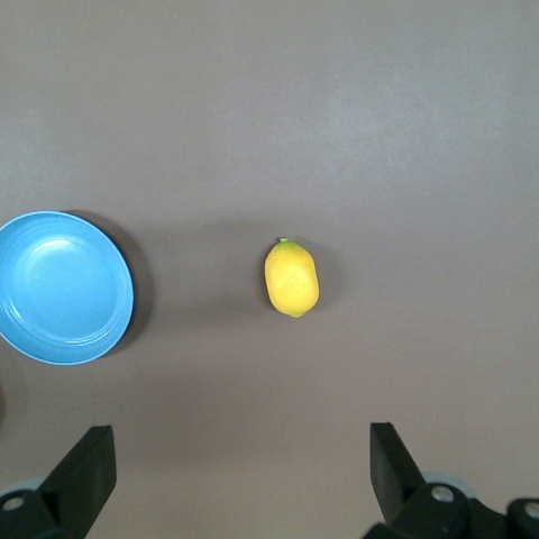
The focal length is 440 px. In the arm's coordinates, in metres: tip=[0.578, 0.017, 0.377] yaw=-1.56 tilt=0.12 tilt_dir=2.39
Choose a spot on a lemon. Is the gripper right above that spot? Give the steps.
Lemon: pixel (290, 274)
Going straight down, the gripper lands at: (284, 266)
Gap right in the image ~ 0.006 m
Gap up in the image ~ -0.009 m
Image right, in the arm's axes = (cos(yaw), sin(yaw)) = (cos(-1.56), sin(-1.56)) = (0.011, -1.000)
Image up, in the arm's axes = (-sin(yaw), cos(yaw)) = (1.000, 0.011)
Move = gap right * image right + gap up * image up = 0.006 * (0.011, -1.000) + (-0.009) * (1.000, 0.011) = (-0.009, -0.006) m
Goal = tip + move = (0.578, 0.017) + (-0.009, -0.006) = (0.569, 0.011) m
Distance to move = sqrt((-0.009)**2 + (-0.006)**2) = 0.011 m
Lined up (within 0.02 m)? 0.011 < 0.02, so yes
